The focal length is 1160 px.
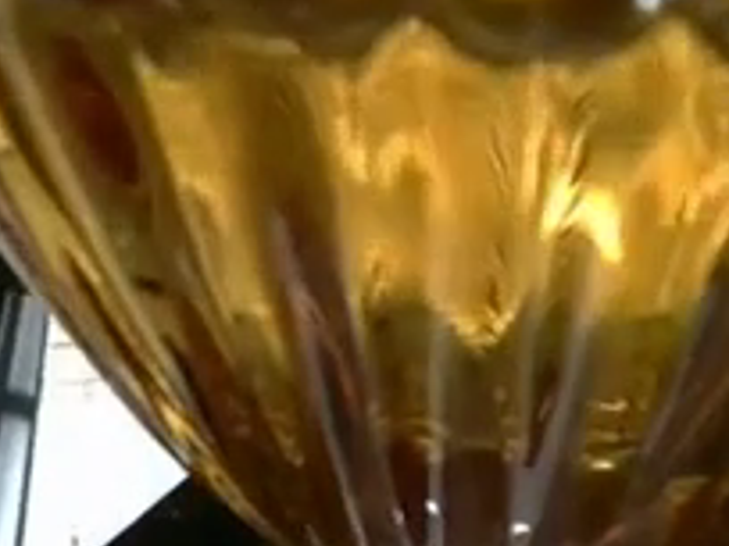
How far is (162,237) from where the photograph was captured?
2.56 inches

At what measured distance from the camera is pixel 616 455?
0.228 ft

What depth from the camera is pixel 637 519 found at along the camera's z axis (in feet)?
0.24

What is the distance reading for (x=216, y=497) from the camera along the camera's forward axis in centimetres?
8.1

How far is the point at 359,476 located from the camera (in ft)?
0.23
